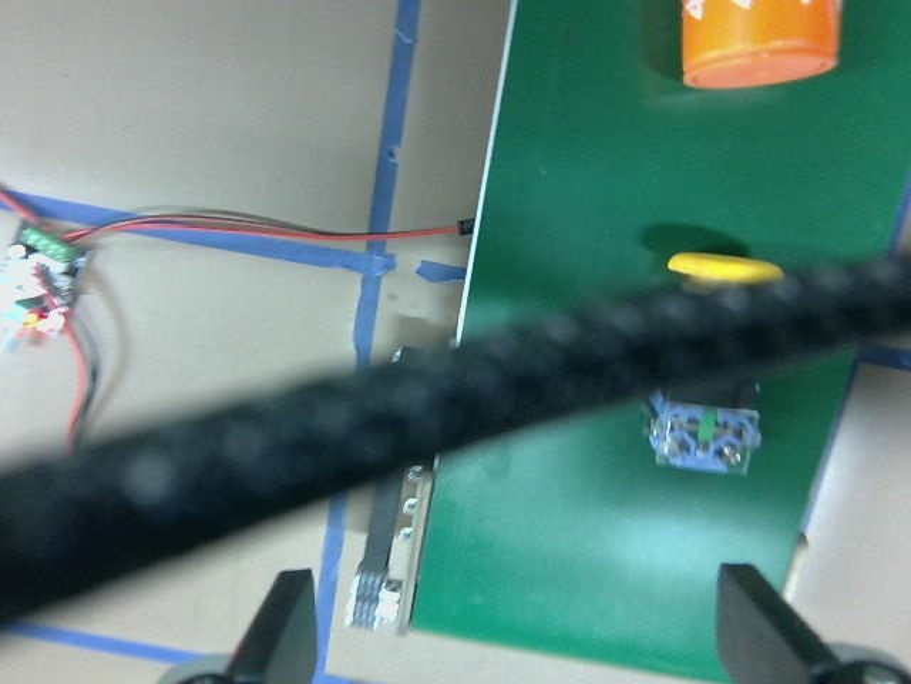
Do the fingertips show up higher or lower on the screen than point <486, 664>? higher
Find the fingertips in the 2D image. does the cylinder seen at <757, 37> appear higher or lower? higher
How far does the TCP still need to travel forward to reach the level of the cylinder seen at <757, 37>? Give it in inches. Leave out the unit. 2.5
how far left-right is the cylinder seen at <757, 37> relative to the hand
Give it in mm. right: 80
